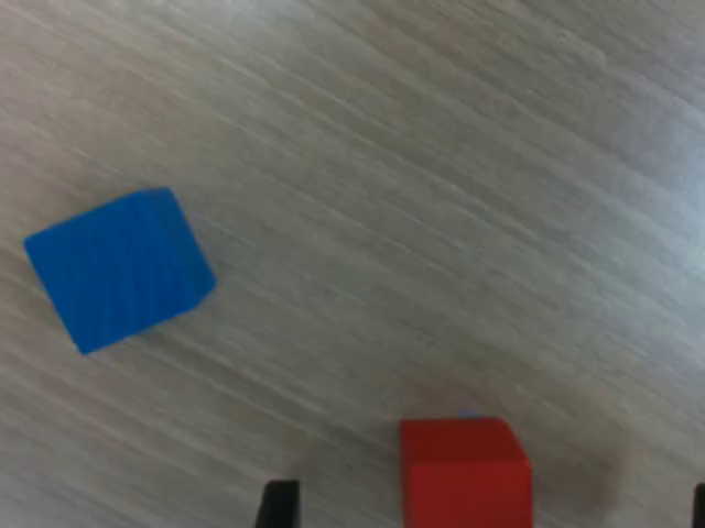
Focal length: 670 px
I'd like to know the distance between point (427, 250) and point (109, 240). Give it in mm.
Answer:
Close to 70 mm.
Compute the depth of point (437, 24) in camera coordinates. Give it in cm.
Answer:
That's 15.1 cm.
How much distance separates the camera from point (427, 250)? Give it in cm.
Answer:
Roughly 15.8 cm from the viewpoint.
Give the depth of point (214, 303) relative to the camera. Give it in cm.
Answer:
Somewhere near 15.9 cm.
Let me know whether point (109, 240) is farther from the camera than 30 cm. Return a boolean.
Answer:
false
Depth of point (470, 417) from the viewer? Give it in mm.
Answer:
Looks like 164 mm.
